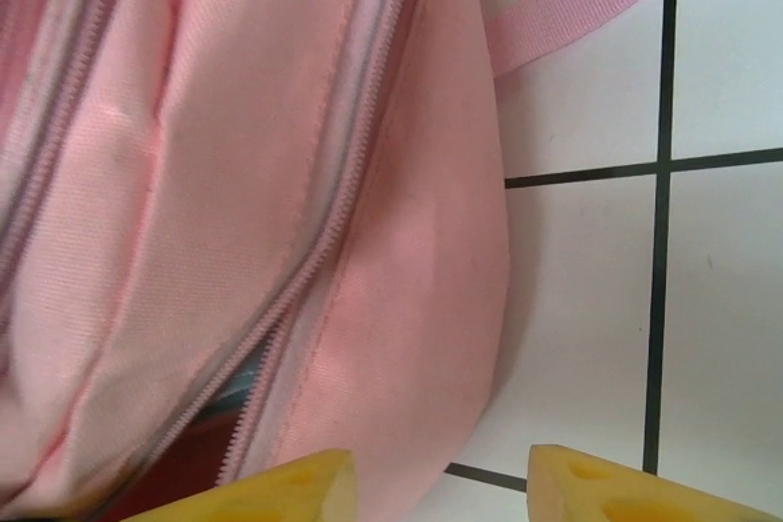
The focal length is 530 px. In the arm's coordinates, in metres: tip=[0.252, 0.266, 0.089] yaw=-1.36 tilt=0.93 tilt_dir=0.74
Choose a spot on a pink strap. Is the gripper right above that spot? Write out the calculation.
Pink strap: at (544, 22)
Going straight down, the gripper lands at: (591, 459)
Error right in the picture ≈ 0.001 m
Error up in the picture ≈ 0.153 m
Picture right, in the arm's axes = (cos(yaw), sin(yaw)) = (cos(-1.36), sin(-1.36)) = (0.209, -0.978)
Picture up, in the arm's axes = (-sin(yaw), cos(yaw)) = (0.978, 0.209)
Move = error right × picture right + error up × picture up = 0.001 × (0.209, -0.978) + 0.153 × (0.978, 0.209) = (0.150, 0.031) m
New position = tip + move = (0.252, 0.266) + (0.150, 0.031) = (0.402, 0.297) m
Length of the move = √(0.150² + 0.031²) = 0.153 m
Lined up (within 0.02 m)? 0.153 ≥ 0.02, so no
